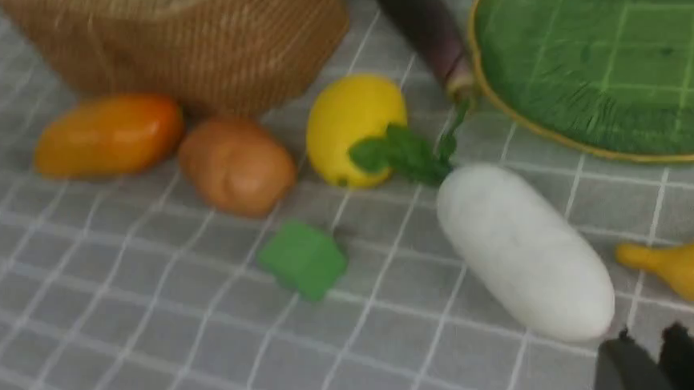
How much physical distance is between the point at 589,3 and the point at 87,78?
16.10 inches

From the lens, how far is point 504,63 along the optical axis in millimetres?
503

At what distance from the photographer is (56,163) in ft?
1.834

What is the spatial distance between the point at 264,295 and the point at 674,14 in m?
0.339

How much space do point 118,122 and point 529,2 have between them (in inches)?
12.25

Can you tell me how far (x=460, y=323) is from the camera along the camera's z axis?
40.8cm

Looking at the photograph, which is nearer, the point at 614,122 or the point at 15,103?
the point at 614,122

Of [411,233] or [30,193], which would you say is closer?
[411,233]

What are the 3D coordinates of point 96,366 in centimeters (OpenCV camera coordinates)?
(-16.0, 11.0, 46.7)

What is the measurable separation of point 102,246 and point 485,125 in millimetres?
287

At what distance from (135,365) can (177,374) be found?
0.105 ft

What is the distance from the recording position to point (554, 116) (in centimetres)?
47.6

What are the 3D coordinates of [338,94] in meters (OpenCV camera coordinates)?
(-0.005, -0.065, 0.473)

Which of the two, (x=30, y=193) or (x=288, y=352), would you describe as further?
(x=30, y=193)

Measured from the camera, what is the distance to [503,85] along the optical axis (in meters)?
0.487

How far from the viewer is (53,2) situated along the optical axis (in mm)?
544

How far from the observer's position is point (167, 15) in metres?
0.491

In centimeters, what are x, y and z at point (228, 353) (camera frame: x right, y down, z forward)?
(-7.2, 9.7, 44.2)

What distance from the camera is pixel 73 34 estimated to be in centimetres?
56.9

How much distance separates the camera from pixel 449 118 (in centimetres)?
50.7

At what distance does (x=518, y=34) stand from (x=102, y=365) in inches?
14.24
